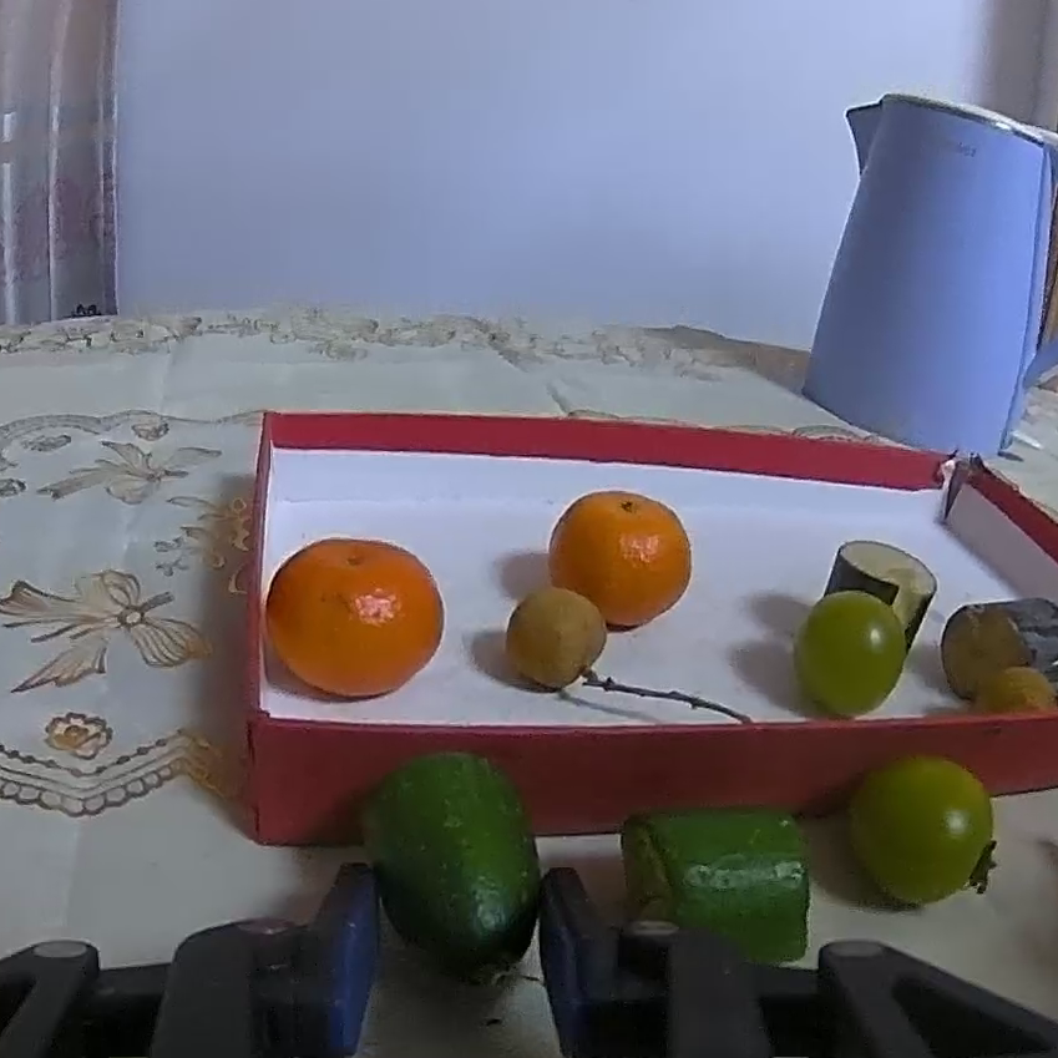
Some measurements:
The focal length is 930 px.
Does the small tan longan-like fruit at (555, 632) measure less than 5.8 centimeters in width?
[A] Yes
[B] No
[A]
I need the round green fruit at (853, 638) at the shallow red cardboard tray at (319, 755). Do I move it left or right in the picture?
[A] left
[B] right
[A]
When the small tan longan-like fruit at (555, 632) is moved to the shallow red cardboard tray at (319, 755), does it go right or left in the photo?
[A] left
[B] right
[A]
